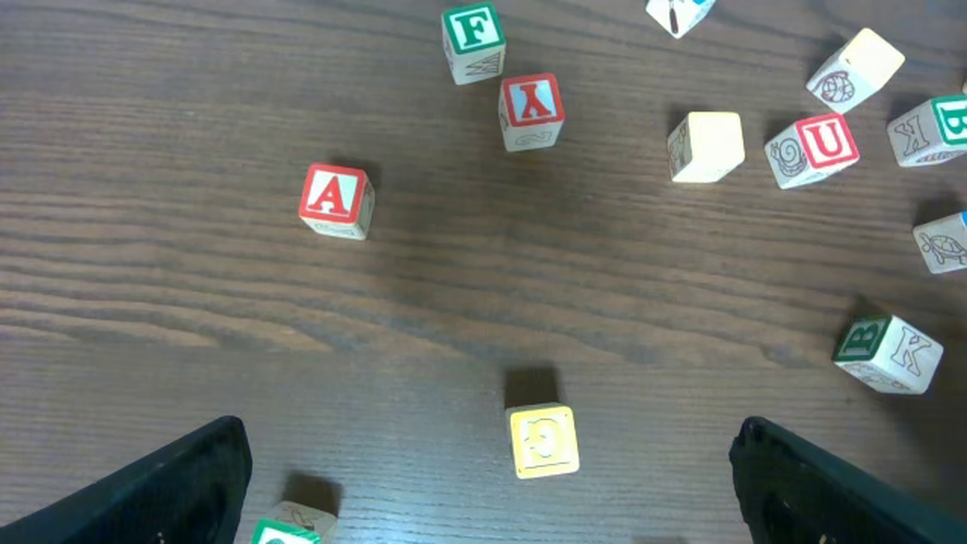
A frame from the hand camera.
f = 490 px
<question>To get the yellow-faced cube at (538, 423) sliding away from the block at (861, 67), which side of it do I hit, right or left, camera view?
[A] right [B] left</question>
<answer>A</answer>
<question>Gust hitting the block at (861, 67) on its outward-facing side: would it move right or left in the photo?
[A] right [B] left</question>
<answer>B</answer>
